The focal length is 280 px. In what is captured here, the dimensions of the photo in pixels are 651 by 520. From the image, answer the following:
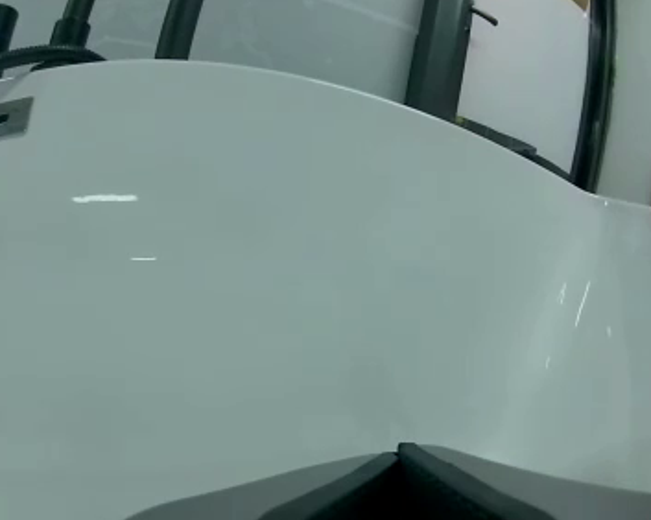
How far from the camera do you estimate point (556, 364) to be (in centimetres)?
28.4

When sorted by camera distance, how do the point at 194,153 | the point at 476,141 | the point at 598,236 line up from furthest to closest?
the point at 598,236, the point at 476,141, the point at 194,153

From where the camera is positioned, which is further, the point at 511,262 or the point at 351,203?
the point at 511,262

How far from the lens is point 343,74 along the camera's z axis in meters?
0.677

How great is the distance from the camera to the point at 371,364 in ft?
0.751

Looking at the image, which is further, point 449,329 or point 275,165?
point 449,329

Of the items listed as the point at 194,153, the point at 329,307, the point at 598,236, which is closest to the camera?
the point at 194,153

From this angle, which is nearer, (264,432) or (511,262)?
(264,432)

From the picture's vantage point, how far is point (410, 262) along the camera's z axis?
0.233 metres

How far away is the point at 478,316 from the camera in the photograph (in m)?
0.258

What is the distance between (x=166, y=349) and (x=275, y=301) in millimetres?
86

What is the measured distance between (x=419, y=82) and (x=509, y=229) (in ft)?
2.013

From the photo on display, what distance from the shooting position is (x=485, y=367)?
0.267m

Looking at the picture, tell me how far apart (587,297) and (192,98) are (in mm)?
493

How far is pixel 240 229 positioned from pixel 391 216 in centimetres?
11.6

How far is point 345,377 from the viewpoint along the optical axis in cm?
22.3

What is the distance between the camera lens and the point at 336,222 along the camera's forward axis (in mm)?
215

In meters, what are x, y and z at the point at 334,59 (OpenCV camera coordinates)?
(0.002, -0.509, 0.662)

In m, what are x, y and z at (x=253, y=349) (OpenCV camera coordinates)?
(-0.055, 0.065, 0.203)

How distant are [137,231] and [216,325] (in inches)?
3.26

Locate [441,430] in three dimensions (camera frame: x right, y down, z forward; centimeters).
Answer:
(12.7, 19.3, 25.7)

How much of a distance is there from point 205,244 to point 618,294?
1.550 ft

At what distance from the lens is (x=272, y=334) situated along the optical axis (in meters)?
0.206
